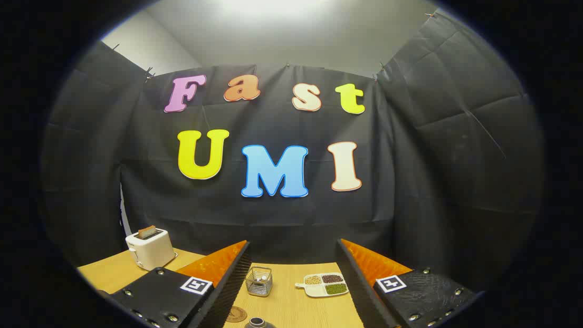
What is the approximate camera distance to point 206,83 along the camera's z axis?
959mm

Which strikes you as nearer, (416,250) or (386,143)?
(416,250)

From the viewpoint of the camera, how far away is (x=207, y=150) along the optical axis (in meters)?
0.863

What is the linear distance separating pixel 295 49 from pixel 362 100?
856 mm

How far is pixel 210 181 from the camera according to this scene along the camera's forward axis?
829 mm

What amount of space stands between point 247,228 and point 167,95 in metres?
1.180

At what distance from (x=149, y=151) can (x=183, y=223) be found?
0.577 m

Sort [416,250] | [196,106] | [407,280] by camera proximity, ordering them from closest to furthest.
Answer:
[407,280], [416,250], [196,106]

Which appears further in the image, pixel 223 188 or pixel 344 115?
pixel 344 115

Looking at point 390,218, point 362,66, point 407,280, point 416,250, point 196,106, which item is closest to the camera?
point 407,280

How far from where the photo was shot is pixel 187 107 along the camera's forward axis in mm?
915

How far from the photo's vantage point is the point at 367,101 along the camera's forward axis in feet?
3.106

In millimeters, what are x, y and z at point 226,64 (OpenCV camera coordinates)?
(-477, -853, 1005)

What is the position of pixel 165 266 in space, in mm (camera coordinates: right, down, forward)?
(-548, 487, 457)

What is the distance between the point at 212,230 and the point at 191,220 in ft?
0.468

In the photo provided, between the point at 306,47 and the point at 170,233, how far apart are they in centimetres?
190.3

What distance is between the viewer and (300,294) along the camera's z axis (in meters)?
0.409

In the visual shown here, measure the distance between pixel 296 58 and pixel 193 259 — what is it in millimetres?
1703

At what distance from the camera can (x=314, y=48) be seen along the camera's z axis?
3.908ft

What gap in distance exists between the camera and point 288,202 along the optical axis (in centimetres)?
82.3

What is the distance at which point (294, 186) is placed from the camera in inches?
33.07

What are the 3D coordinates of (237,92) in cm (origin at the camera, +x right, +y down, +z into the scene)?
(-33.4, -51.9, 95.7)

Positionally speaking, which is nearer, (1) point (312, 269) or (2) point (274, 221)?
(1) point (312, 269)
